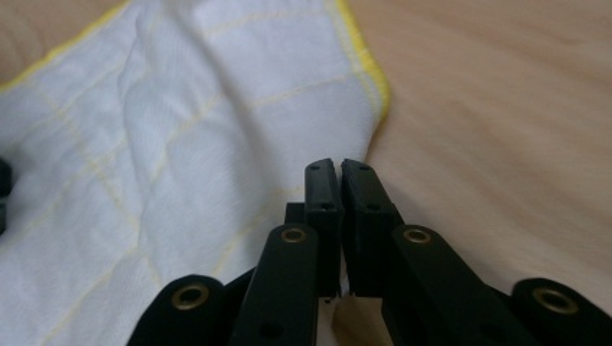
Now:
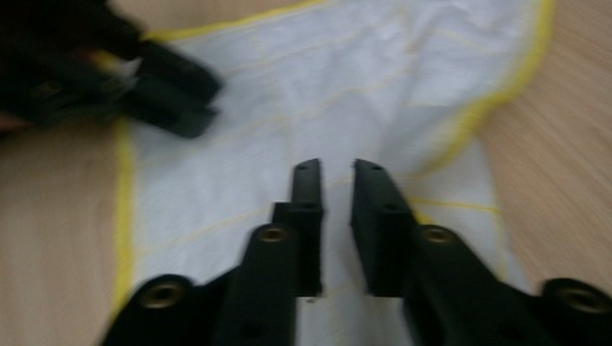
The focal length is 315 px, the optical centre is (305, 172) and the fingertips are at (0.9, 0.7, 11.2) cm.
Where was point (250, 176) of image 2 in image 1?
[77, 248]
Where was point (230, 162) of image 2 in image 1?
[54, 243]
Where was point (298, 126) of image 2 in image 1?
[115, 161]
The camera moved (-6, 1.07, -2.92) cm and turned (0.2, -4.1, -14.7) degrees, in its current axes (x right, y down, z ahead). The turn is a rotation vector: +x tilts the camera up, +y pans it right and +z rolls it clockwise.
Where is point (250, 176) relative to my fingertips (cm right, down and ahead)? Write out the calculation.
Same point in image 1: (77, 248)
Lens distortion: small
Without the rotation = (77, 248) rotated by (-0.2, 4.1, 14.7) degrees = (98, 191)
Parallax in x = 98 - 250 = -152 px
Pixels from centre = 98 - 305 = -207 px
Depth = (focal length * move right - pixels from centre * move ahead) / parallax = (315 * (-6) - (-207) * (-2.92)) / (-152) = (-1890 - 604.44) / (-152) = -2494.44 / (-152) = 16.4 cm
Right of the camera = (x - centre x) * depth / focal length = (250 - 305) * 16.4 / 315 = -2.9 cm
Down from the camera = (y - centre y) * depth / focal length = (176 - 172) * 16.4 / 315 = 0.2 cm
From the fingertips = (right, down, depth) - fingertips = (-2.9, 0.2, 16.4) - (0.9, 0.7, 11.2) = (-3.8, -0.5, 5.2) cm
Between the fingers? no
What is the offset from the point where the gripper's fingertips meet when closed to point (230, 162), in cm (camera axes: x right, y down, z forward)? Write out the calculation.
Same point in image 1: (54, 243)
Lens distortion: small
Without the rotation = (54, 243) rotated by (-0.2, 4.1, 14.7) degrees = (79, 181)
Parallax in x = 79 - 230 = -151 px
Pixels from centre = 79 - 305 = -226 px
Depth = (focal length * move right - pixels from centre * move ahead) / parallax = (315 * (-6) - (-226) * (-2.92)) / (-151) = (-1890 - 659.92) / (-151) = -2549.92 / (-151) = 16.9 cm
Right of the camera = (x - centre x) * depth / focal length = (230 - 305) * 16.9 / 315 = -4.0 cm
Down from the camera = (y - centre y) * depth / focal length = (162 - 172) * 16.9 / 315 = -0.5 cm
From the fingertips = (right, down, depth) - fingertips = (-4.0, -0.5, 16.9) - (0.9, 0.7, 11.2) = (-4.9, -1.2, 5.7) cm
Between the fingers? no
